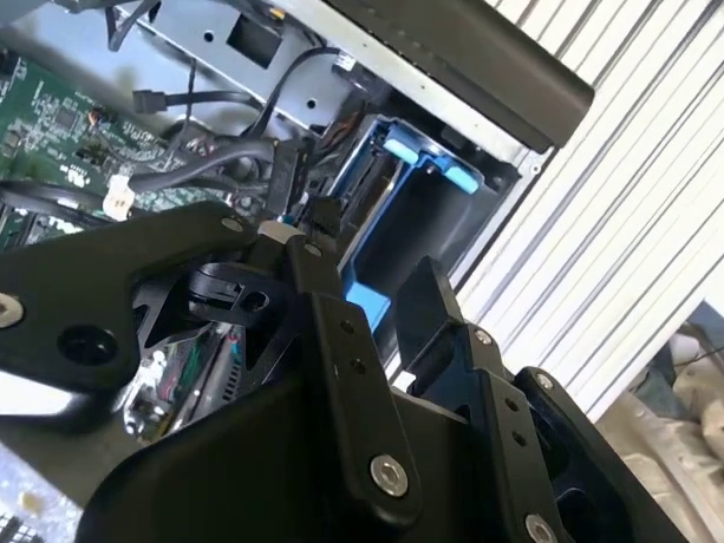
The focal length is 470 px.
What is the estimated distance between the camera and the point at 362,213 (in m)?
0.222

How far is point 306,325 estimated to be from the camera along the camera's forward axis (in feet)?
0.293

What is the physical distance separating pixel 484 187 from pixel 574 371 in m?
0.300

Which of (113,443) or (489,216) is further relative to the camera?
(489,216)

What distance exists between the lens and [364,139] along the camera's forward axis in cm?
20.9

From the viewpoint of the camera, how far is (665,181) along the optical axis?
0.390 m

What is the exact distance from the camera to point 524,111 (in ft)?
0.640

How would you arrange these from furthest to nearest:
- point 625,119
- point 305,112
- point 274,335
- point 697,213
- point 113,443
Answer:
point 697,213 → point 625,119 → point 305,112 → point 274,335 → point 113,443

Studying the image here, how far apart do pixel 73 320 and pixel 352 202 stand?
0.165m

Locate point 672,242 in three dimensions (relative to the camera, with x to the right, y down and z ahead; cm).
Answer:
(27.3, -2.5, 41.0)

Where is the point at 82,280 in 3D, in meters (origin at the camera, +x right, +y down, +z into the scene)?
(-0.043, 0.001, 0.071)

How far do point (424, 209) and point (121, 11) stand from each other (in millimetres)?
201

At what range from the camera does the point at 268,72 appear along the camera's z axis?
24.6cm

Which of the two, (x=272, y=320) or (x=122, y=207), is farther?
(x=122, y=207)

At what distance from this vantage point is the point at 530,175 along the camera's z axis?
8.10 inches

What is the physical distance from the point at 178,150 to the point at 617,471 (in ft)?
1.048

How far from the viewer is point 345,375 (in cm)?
7.7

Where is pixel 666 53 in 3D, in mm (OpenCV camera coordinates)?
(233, -167, 356)

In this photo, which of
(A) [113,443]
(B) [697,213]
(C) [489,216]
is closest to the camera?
(A) [113,443]

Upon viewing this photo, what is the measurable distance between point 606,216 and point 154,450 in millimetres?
415

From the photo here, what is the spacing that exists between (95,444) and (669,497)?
0.686m

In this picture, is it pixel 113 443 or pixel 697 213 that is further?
pixel 697 213

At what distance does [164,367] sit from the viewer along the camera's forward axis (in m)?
0.297
